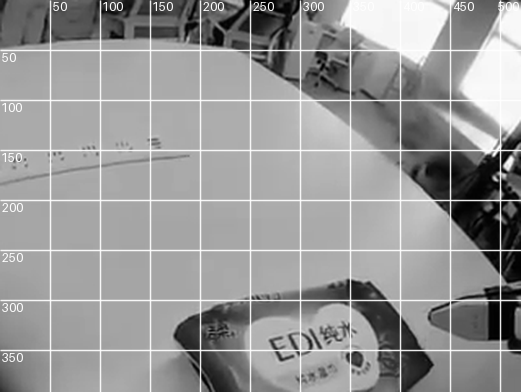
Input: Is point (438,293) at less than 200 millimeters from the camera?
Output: no
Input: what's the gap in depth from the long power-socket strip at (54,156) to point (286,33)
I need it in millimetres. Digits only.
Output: 2769
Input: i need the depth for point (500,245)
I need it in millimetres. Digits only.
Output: 1609
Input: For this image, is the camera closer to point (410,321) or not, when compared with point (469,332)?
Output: no
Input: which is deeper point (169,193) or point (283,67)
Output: point (283,67)
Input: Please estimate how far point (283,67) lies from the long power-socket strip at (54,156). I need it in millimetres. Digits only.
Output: 3420
